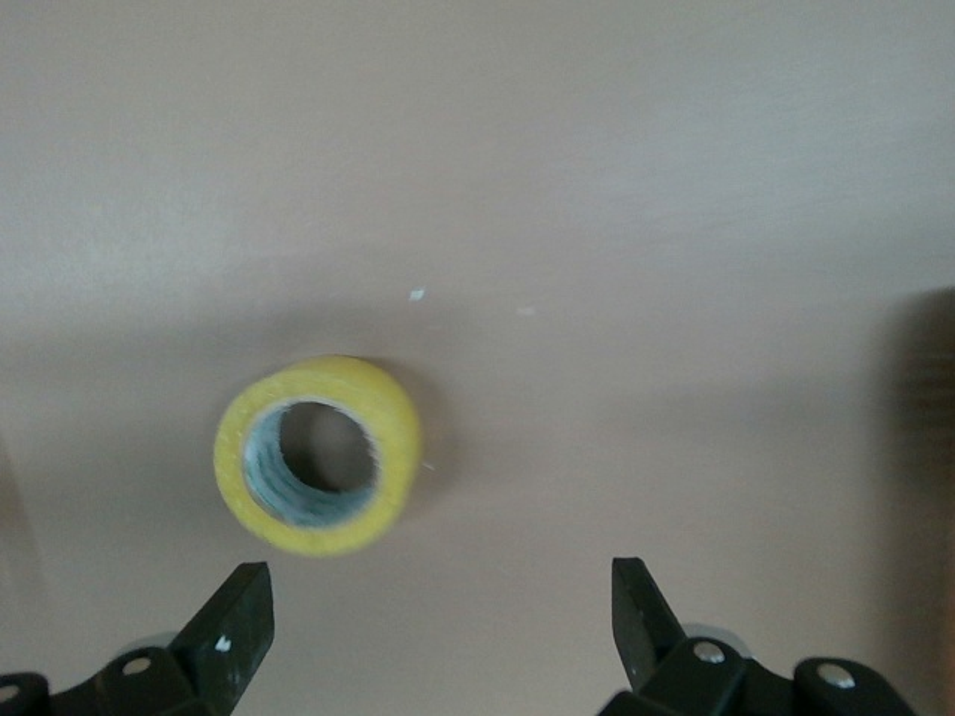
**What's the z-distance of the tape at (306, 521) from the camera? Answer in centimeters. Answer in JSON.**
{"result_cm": 32.2}

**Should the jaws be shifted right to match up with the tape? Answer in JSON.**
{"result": false}

